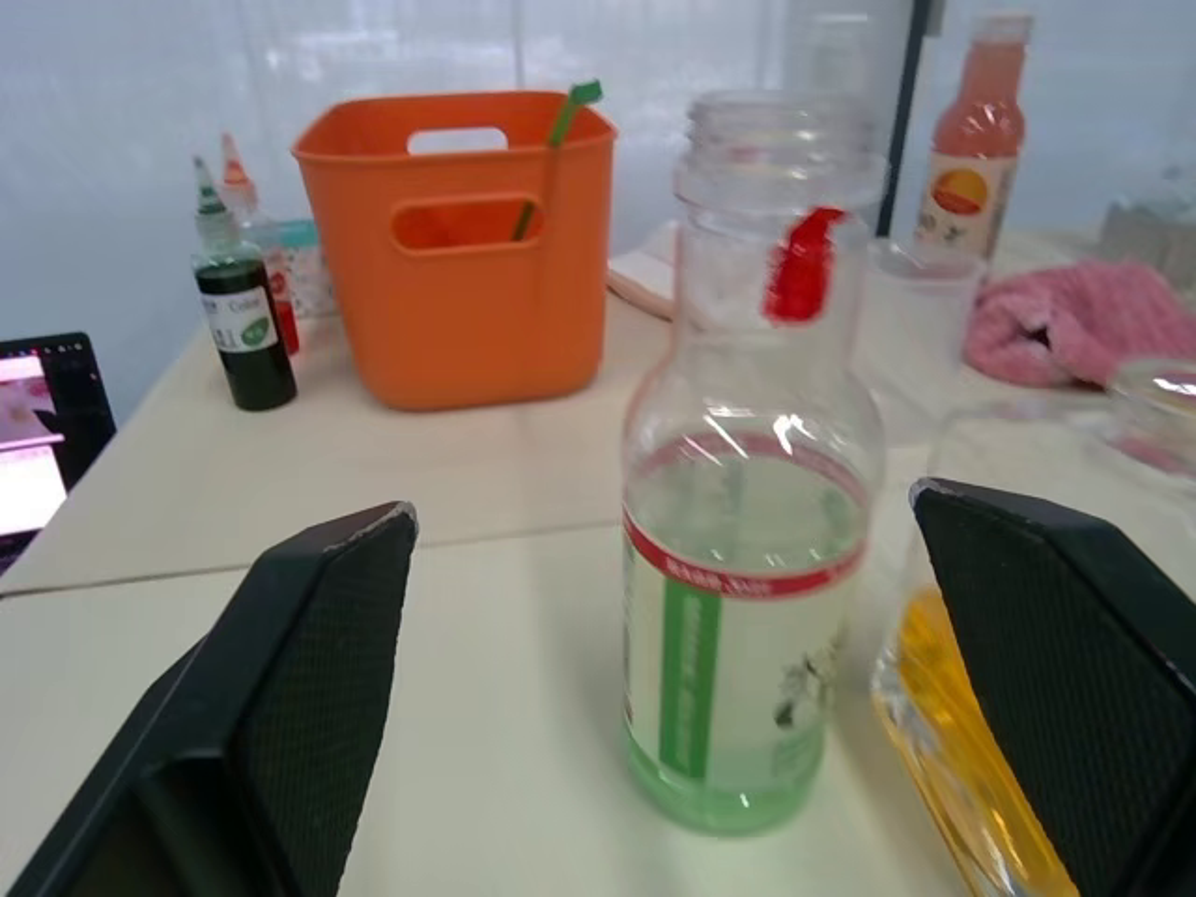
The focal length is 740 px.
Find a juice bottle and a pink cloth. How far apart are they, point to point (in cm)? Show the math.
Juice bottle: at (982, 126), depth ≈ 51.8 cm
Pink cloth: at (1060, 326), depth ≈ 44.1 cm
Offset across the image ≈ 15.4 cm
Depth offset = 51.8 − 44.1 = 7.7 cm
Straight-line distance = √(offset across the image² + depth offset²) = √(15.4² + 7.7²) = 17.2 cm
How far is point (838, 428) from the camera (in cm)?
15.6
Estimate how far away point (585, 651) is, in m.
0.267
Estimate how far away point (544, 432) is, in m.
0.410
